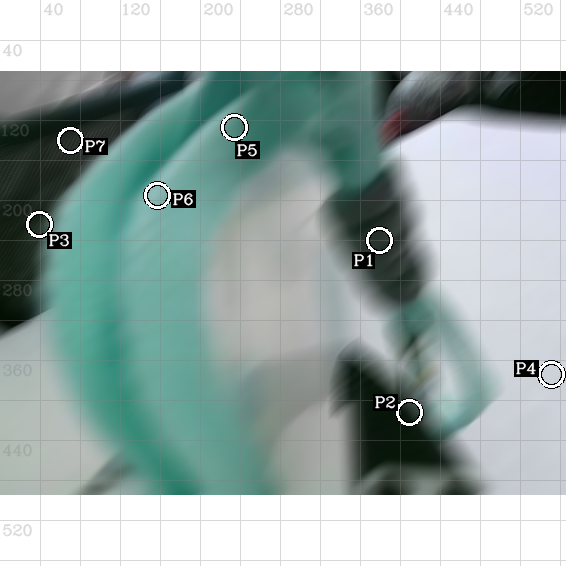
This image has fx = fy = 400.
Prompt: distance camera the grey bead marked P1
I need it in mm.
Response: 143

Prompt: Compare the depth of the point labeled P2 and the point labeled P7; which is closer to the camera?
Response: point labeled P2

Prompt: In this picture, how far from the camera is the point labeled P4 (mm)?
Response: 230

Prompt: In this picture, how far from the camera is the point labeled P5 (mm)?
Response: 125

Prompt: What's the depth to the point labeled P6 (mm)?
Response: 118

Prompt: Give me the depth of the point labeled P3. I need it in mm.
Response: 533

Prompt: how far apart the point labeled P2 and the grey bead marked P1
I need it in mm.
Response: 64

